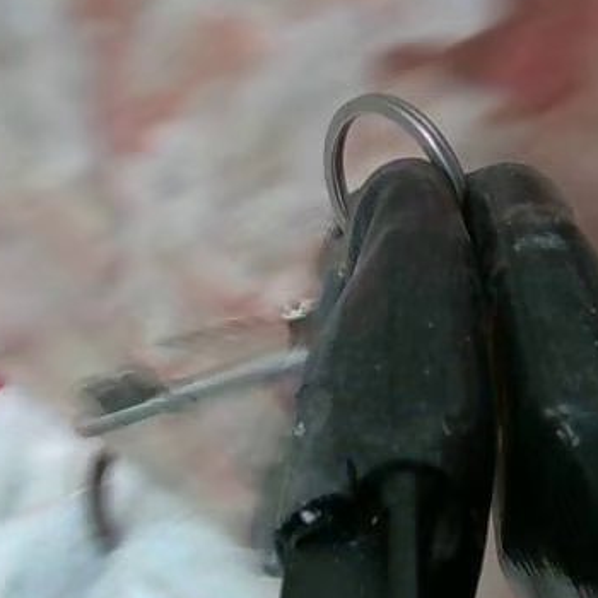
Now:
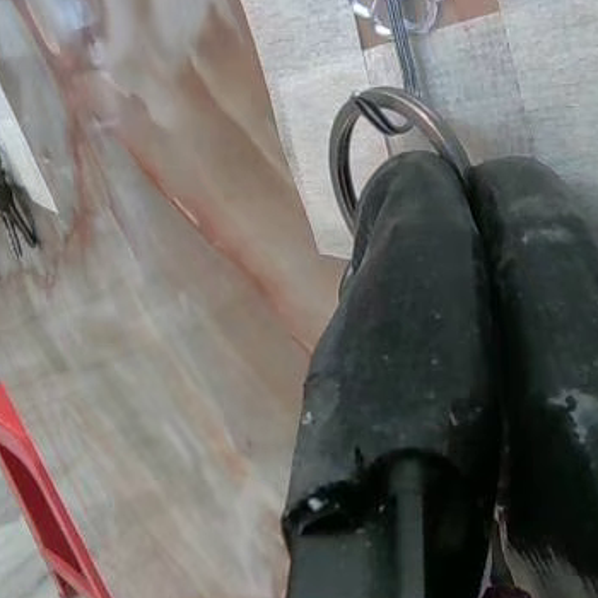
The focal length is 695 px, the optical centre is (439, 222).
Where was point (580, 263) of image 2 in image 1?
on the gripper
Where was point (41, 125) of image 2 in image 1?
out of view
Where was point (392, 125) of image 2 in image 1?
moved
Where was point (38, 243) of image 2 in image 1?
out of view
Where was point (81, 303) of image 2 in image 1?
out of view
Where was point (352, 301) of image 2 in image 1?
on the gripper
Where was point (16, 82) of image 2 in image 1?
out of view
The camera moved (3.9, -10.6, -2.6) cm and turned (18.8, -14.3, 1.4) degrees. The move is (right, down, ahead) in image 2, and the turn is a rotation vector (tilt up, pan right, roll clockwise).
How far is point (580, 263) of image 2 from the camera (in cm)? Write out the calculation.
Same point in image 1: it moves with the camera, so can't triangulate
Depth ~ 8.3 cm
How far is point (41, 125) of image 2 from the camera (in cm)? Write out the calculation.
Same point in image 1: out of view, so can't triangulate
Depth ~ 26.6 cm
